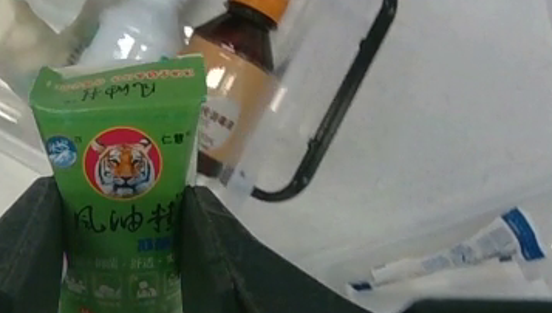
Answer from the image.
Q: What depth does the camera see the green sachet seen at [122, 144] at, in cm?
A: Roughly 12.8 centimetres
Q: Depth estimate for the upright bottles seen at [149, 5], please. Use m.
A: Roughly 0.320 metres
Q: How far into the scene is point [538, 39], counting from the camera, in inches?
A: Roughly 14.8 inches
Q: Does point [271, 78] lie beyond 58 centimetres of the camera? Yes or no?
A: No
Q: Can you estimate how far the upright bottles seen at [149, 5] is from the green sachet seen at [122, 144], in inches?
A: Roughly 8.1 inches
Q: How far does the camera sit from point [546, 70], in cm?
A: Roughly 37.6 centimetres
